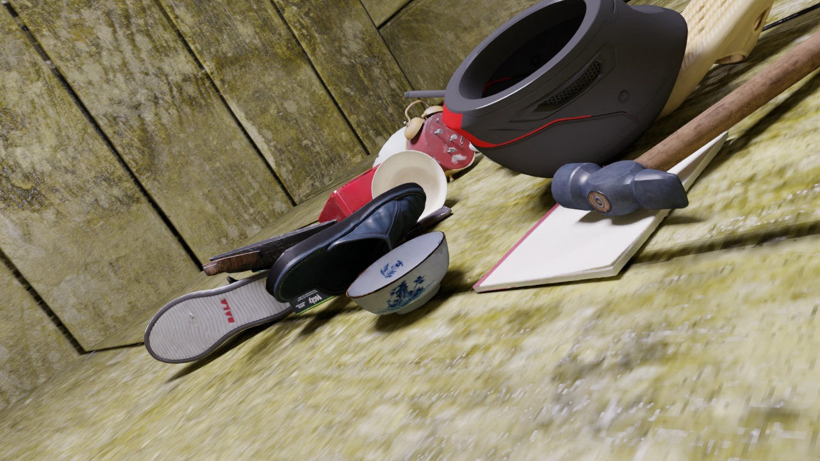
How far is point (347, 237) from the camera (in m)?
0.723
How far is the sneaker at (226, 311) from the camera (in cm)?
92.3
